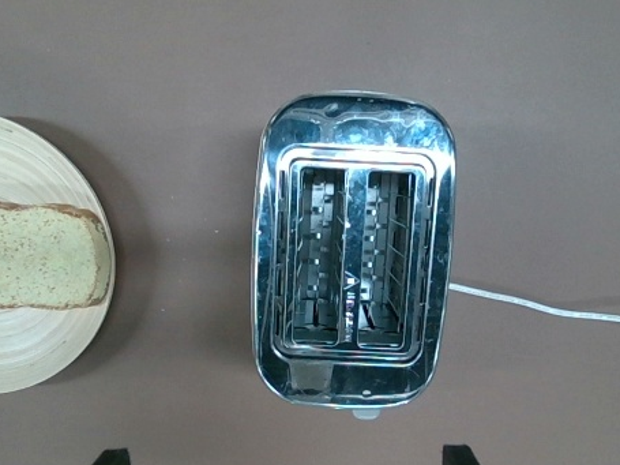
Question: Range to pixel (8,213)? (in centimeters) Answer in a sentence.
Answer: From where the picture was taken, pixel (8,213) is about 56.1 centimetres away.

Question: Roughly how far is pixel (149,98) from pixel (8,213) in the actual scene? (in centimeters) Answer in a sentence.
Answer: The Euclidean distance from pixel (149,98) to pixel (8,213) measures 19.1 centimetres.

Question: If you measured from the camera, would pixel (149,98) or pixel (425,248) be closer? Answer in a sentence.
Answer: Looking at pixel (149,98) and pixel (425,248), what sits nearer the lens is pixel (425,248).

Question: So how far is pixel (319,297) from pixel (500,232)? (in centimeters) Answer in a sentence.
Answer: The real-world distance between pixel (319,297) and pixel (500,232) is approximately 23.3 centimetres.

Question: Pixel (176,36) and pixel (319,297): which one is nearer to the camera? Answer in a sentence.
Answer: Comparing how far pixel (176,36) and pixel (319,297) are from the camera, the nearer is pixel (319,297).

Question: What distance separates pixel (260,419) from the camera? (in centimeters) Answer in a sentence.
Answer: From where the picture was taken, pixel (260,419) is about 60.9 centimetres away.

Question: distance from camera to pixel (500,232)? (in centimeters) Answer in a sentence.
Answer: The distance between the lens and pixel (500,232) is 58.2 centimetres.

Question: Find the real distance, not the image one, between pixel (176,36) and pixel (425,248). (in centimeters) Answer in a sentence.
Answer: Pixel (176,36) and pixel (425,248) sit about 35.6 centimetres from each other.

